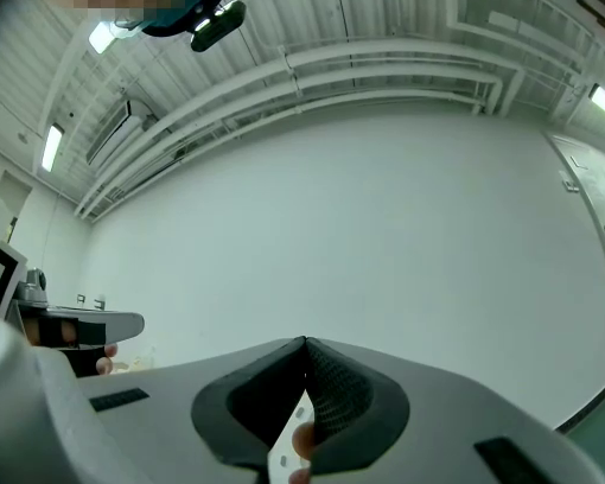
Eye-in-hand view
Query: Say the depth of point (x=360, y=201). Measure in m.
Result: 0.848 meters
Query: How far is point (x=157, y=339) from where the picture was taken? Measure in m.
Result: 0.891 meters
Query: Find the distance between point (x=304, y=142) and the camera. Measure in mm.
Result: 1154 millimeters
